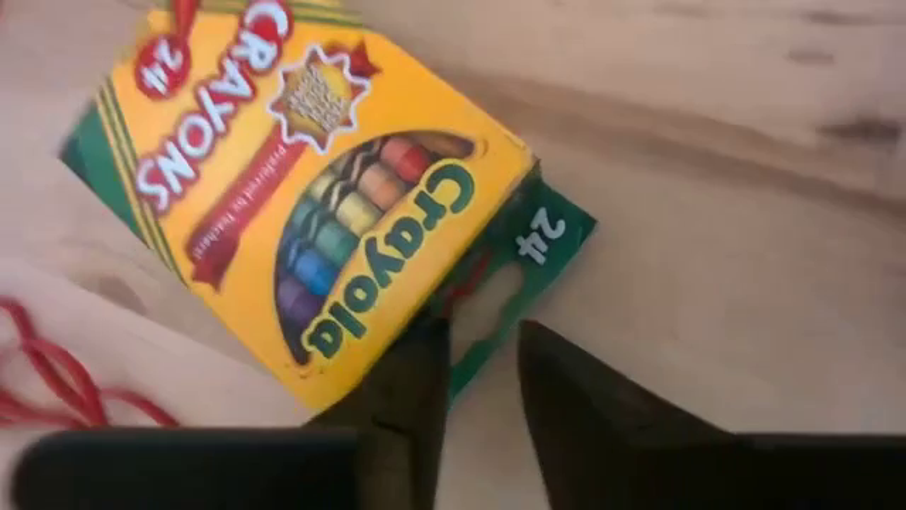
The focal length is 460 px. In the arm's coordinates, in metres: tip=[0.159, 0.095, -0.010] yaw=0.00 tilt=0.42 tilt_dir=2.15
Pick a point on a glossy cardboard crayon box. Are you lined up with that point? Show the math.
Glossy cardboard crayon box: pixel (309, 176)
Spot straight below the gripper: (493, 335)
Gap right in the picture ≈ -0.033 m
Gap up in the picture ≈ 0.034 m
Picture right, in the arm's axes = (cos(yaw), sin(yaw)) = (cos(0.00), sin(0.00)) = (1.000, 0.000)
Picture up, in the arm's axes = (-sin(yaw), cos(yaw)) = (0.000, 1.000)
Move = gap right × picture right + gap up × picture up = -0.033 × (1.000, 0.000) + 0.034 × (0.000, 1.000) = (-0.033, 0.034) m
Goal = tip + move = (0.159, 0.095) + (-0.033, 0.034) = (0.126, 0.129) m
Distance to move = √((-0.033)² + 0.034²) = 0.047 m
Lined up (within 0.02 m)? 0.047 ≥ 0.02, so no
